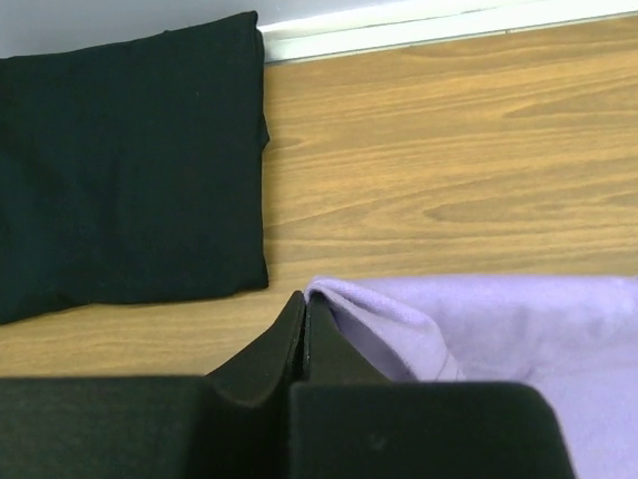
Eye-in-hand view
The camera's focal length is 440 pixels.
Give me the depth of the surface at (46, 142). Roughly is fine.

~347mm

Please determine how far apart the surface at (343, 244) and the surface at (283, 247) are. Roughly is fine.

~43mm

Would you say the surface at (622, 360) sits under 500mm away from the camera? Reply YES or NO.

YES

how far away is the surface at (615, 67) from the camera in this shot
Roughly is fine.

~301mm

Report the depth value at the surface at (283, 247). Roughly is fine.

~309mm

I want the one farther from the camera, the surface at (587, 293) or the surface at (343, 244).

the surface at (343, 244)

